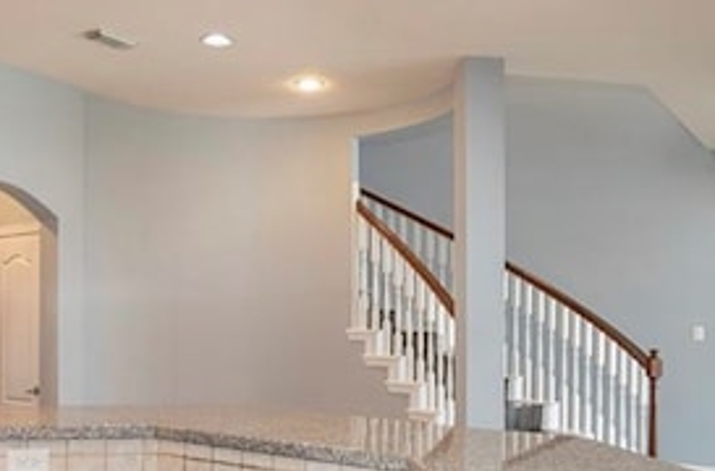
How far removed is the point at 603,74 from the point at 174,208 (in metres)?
2.86

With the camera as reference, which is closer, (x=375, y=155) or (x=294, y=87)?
(x=294, y=87)

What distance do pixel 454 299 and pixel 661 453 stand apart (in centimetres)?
325

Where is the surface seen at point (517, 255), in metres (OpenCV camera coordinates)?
(1.38, 0.20, 7.16)

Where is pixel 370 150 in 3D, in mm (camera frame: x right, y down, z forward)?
(113, -772, 7881)

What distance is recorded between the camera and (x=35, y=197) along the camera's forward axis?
5021 mm

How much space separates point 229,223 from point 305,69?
1400 mm

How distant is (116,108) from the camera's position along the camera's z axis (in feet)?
18.1

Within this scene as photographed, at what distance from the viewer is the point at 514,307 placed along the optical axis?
5652 mm

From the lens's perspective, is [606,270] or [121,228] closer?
[121,228]

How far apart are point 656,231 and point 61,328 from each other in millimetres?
4785

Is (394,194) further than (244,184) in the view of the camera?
Yes

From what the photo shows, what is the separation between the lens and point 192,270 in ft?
18.4

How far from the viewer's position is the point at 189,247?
5.62 metres

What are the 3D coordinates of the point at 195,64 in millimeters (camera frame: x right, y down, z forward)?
(-916, -939, 4685)

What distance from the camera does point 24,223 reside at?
569 centimetres

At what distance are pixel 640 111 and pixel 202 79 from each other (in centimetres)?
386

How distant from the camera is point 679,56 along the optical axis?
15.3 feet

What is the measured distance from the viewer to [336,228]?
18.2 feet

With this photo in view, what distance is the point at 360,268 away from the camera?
5.38 m

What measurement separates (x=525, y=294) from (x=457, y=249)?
1.40m
